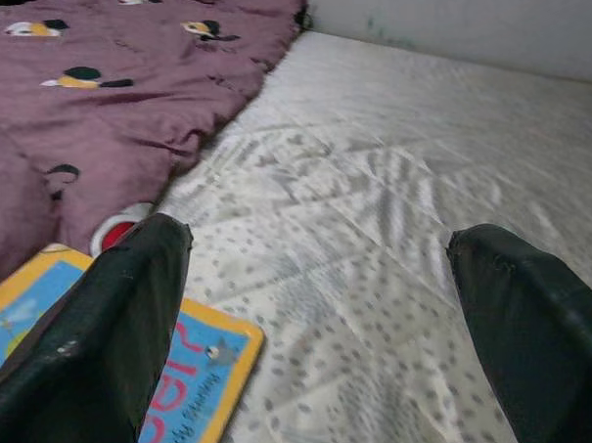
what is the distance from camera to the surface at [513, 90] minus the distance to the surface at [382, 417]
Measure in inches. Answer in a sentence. Along the viewing axis, the surface at [513, 90] lies beyond the surface at [382, 417] by 31.1 in.
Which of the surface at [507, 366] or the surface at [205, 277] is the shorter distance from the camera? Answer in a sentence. In the depth comparison of the surface at [507, 366] and the surface at [205, 277], the closer one is the surface at [507, 366].
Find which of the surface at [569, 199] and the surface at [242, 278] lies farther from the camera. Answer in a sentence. Between the surface at [242, 278] and the surface at [569, 199], the one that lies farther from the camera is the surface at [569, 199].
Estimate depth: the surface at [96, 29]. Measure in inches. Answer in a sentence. From the viewpoint of this photo, the surface at [96, 29] is 34.8 in away.
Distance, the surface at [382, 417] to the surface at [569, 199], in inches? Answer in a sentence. A string stretched from the surface at [382, 417] to the surface at [569, 199] would measure 19.0 in.
